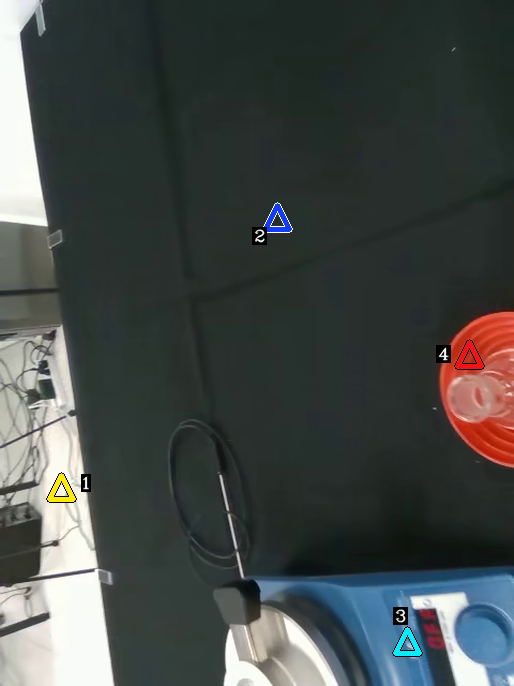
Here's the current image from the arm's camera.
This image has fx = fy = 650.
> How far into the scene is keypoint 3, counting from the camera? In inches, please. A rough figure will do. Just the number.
18
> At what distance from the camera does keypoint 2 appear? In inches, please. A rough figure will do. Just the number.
24
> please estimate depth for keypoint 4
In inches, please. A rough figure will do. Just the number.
17
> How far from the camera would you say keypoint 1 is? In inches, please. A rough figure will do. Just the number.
107
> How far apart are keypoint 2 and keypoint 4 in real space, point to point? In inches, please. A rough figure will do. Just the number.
10
